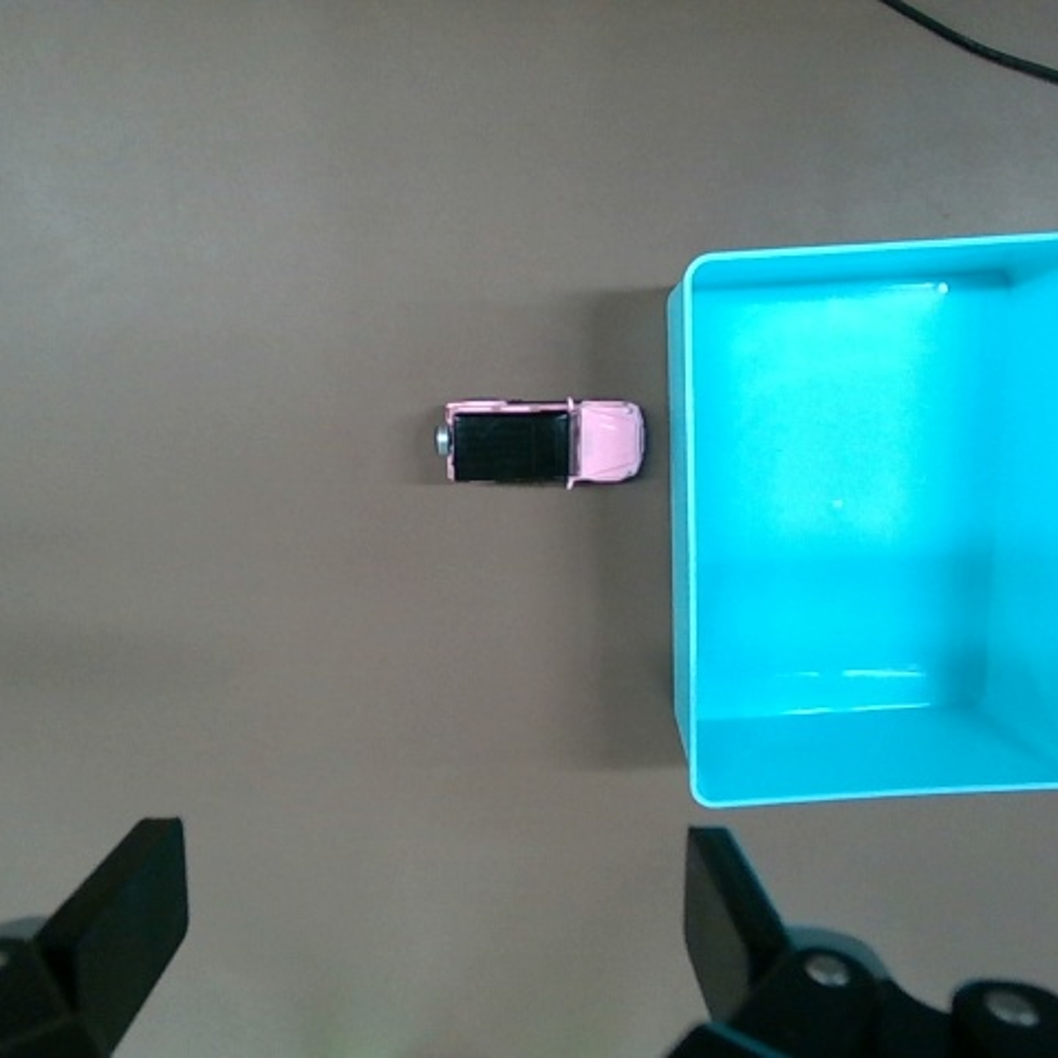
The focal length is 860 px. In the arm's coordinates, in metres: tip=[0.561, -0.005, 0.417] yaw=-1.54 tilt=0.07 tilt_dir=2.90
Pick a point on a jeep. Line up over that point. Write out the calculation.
Jeep: at (545, 444)
Where the gripper would land: (488, 506)
Offset right in the image ~ 0.037 m
Offset up in the image ~ 0.046 m
Image right, in the arm's axes = (cos(yaw), sin(yaw)) = (cos(-1.54), sin(-1.54)) = (0.031, -1.000)
Image up, in the arm's axes = (-sin(yaw), cos(yaw)) = (1.000, 0.031)
Move = offset right * image right + offset up * image up = 0.037 * (0.031, -1.000) + 0.046 * (1.000, 0.031) = (0.047, -0.036) m
New position = tip + move = (0.561, -0.005) + (0.047, -0.036) = (0.608, -0.041) m
Length of the move = sqrt(0.047**2 + (-0.036)**2) = 0.059 m
Lined up before the move (within 0.02 m)? 0.059 >= 0.02, so no
